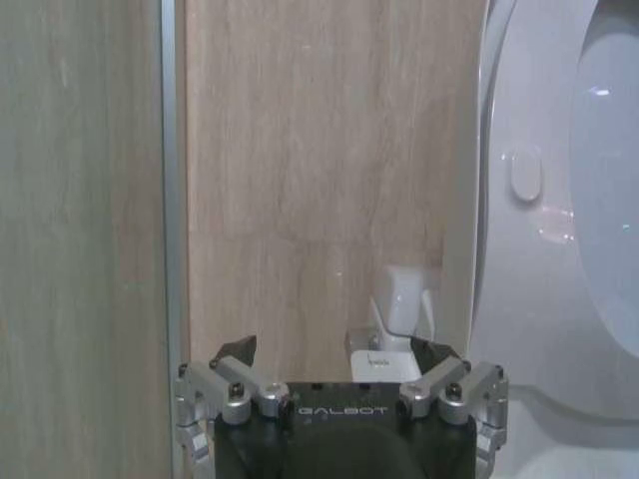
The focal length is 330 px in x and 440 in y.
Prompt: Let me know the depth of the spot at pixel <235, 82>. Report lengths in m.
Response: 0.598

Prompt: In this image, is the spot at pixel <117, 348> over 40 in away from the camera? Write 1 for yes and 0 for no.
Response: 0

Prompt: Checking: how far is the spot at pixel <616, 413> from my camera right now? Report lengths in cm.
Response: 34.1

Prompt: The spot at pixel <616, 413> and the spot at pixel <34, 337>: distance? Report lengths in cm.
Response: 89.8

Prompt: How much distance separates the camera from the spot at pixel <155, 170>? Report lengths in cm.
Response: 59.8

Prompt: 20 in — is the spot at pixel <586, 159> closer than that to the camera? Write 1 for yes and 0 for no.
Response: 1

